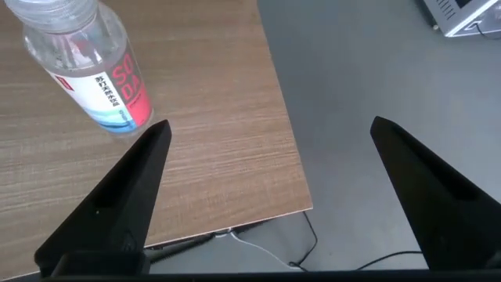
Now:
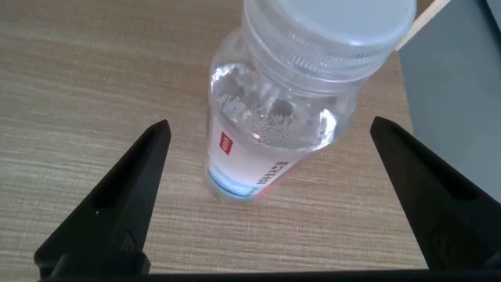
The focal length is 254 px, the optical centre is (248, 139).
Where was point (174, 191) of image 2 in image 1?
[83, 144]
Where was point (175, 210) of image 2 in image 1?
[87, 157]
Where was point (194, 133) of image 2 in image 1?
hidden
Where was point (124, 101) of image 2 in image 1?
[22, 87]
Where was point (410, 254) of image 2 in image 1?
[276, 144]
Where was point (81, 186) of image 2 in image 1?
[3, 158]
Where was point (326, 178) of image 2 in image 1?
[204, 107]
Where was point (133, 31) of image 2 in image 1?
[12, 27]
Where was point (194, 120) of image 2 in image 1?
hidden
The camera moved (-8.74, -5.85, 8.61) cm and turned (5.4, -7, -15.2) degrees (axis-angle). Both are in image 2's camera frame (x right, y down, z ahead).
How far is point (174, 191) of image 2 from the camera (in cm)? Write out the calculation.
In image 1: (83, 144)
Lens distortion: small
Corrected for the turn = (83, 144) rotated by (-5.4, 7, 15.2) degrees = (125, 130)
Shift in y = 130 − 191 = -61 px
Pixels from centre = 130 − 139 = -9 px
Depth = (focal length × move down − pixels from centre × move ahead) / shift = (254 × (-5.85) − (-9) × 8.61) / (-61) = (-1485.9 − (-77.49)) / (-61) = -1408.41 / (-61) = 23.1 cm
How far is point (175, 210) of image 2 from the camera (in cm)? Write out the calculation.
In image 1: (87, 157)
Lens distortion: small
Corrected for the turn = (87, 157) rotated by (-5.4, 7, 15.2) degrees = (125, 143)
Shift in y = 143 − 210 = -67 px
Pixels from centre = 143 − 139 = 4 px
Depth = (focal length × move down − pixels from centre × move ahead) / shift = (254 × (-5.85) − 4 × 8.61) / (-67) = (-1485.9 − 34.44) / (-67) = -1520.34 / (-67) = 22.7 cm
